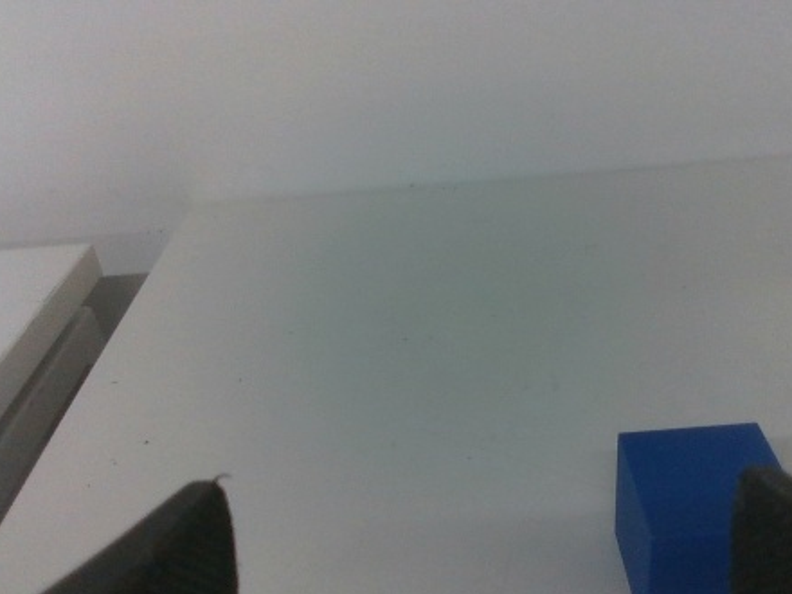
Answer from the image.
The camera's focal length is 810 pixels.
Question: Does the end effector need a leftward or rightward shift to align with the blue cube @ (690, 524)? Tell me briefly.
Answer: The blue cube @ (690, 524) lies to the gripper's right.

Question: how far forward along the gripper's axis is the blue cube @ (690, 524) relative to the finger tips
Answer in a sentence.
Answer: The along-axis distance from the fingertips to the blue cube @ (690, 524) works out to 0.114 m.

